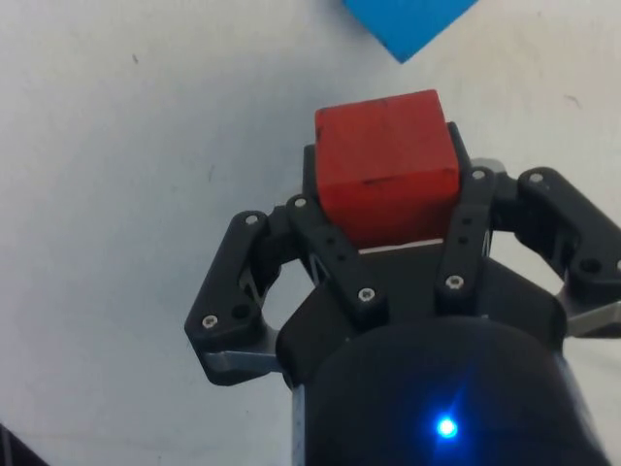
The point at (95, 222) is 0.0cm above the table.
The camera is 31.8cm above the table.
